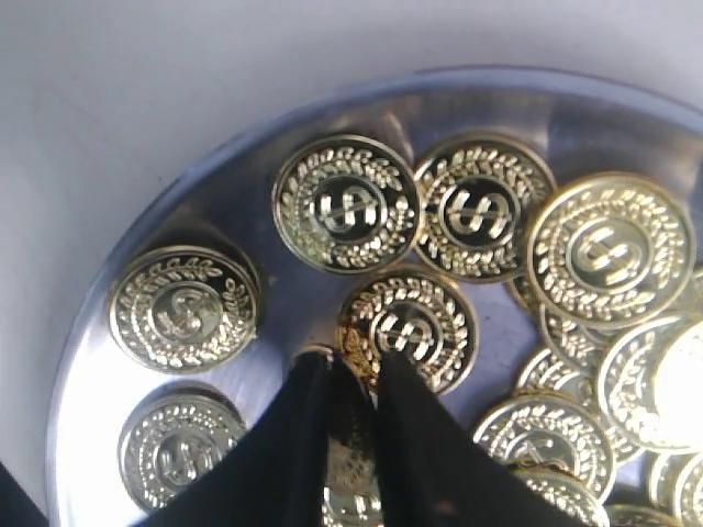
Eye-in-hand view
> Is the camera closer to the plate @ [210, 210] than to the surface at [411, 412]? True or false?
False.
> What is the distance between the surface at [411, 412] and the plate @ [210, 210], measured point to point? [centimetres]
~6 cm.
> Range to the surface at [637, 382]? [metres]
~0.12 m.
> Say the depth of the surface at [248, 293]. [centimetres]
~12 cm.
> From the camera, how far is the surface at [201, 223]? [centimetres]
~12 cm.
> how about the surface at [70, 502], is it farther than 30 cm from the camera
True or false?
False.
